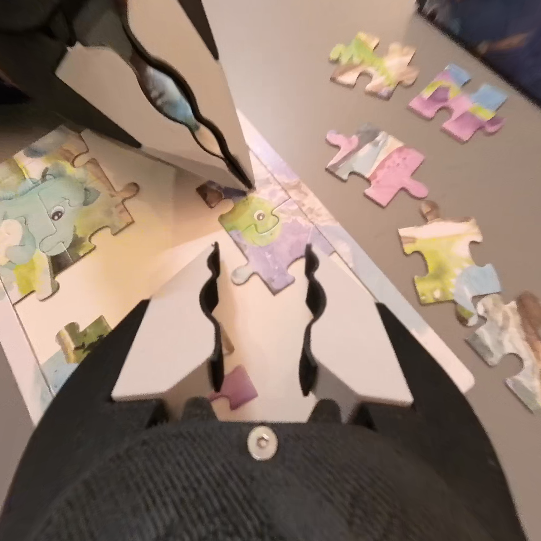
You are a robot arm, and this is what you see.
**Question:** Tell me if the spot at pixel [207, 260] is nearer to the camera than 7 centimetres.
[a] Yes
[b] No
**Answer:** b

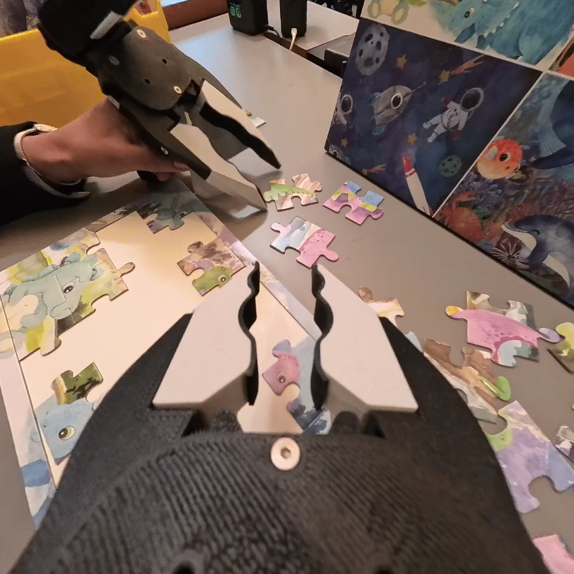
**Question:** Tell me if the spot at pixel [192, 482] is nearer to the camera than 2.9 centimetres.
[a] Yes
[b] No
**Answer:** b

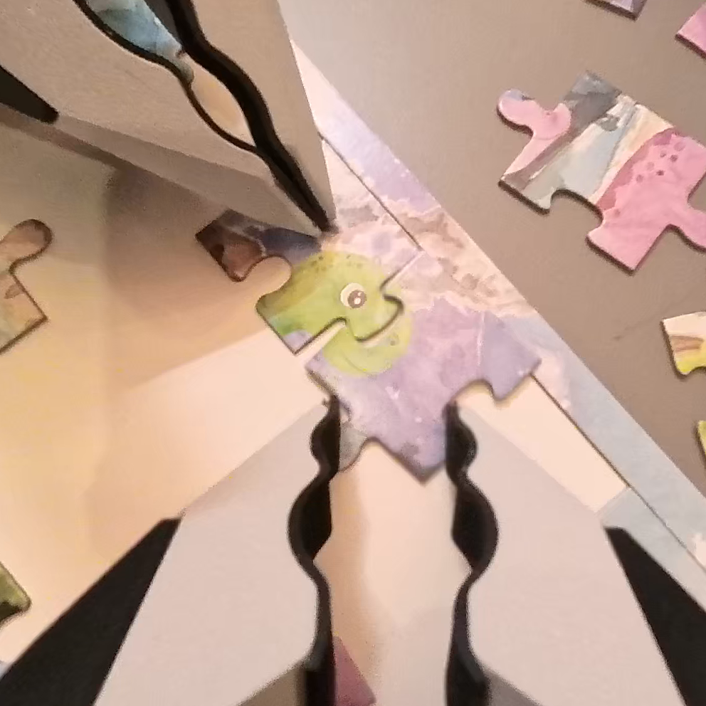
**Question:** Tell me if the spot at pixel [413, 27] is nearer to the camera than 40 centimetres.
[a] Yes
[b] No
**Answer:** a

